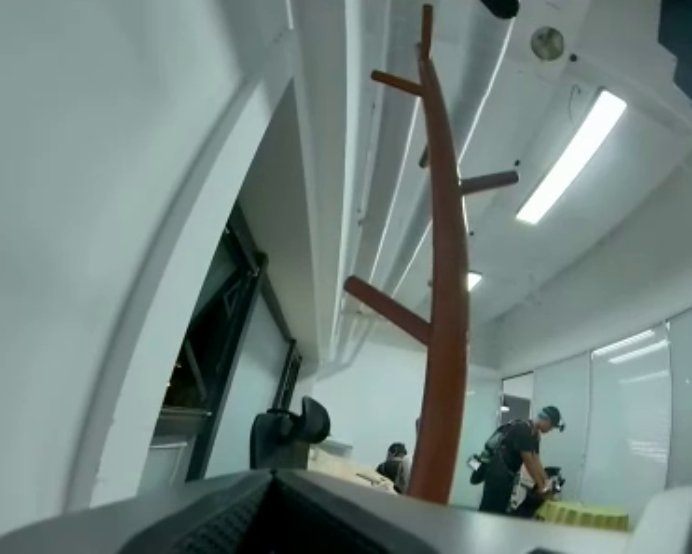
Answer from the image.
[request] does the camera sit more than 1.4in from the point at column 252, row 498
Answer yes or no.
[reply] Yes.
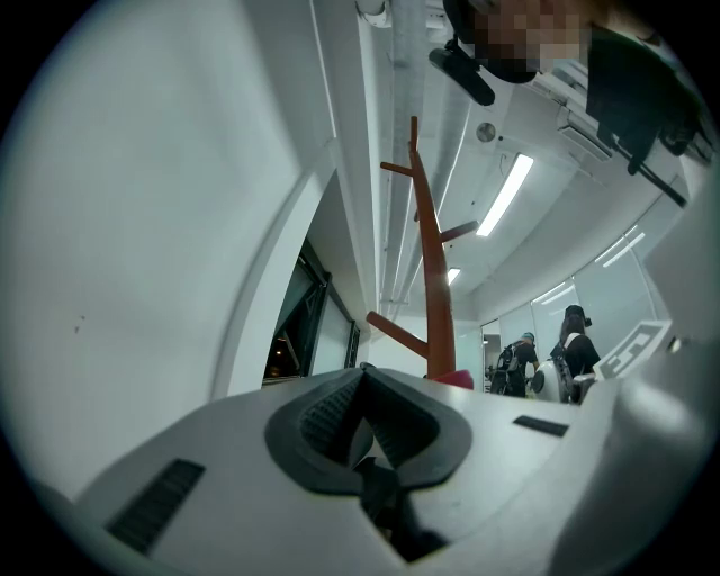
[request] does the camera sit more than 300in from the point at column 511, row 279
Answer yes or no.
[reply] No.
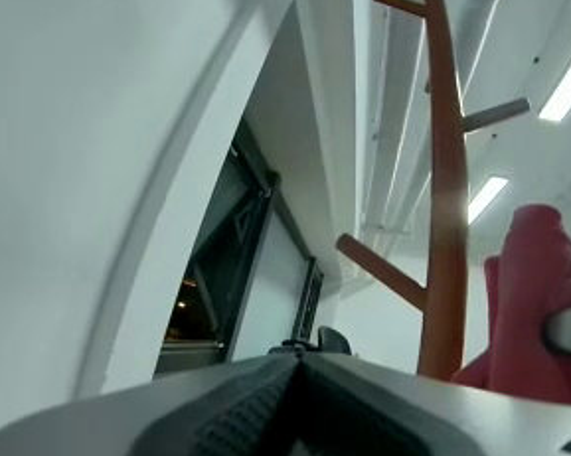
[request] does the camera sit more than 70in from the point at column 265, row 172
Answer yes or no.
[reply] No.
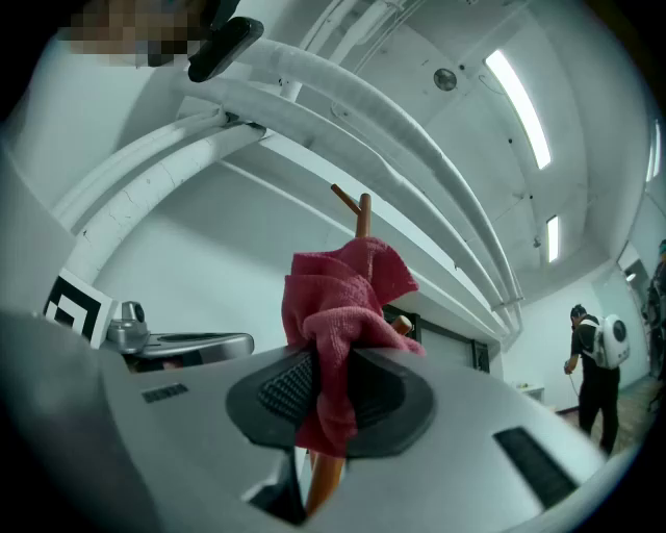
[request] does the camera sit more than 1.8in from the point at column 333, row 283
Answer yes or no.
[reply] Yes.
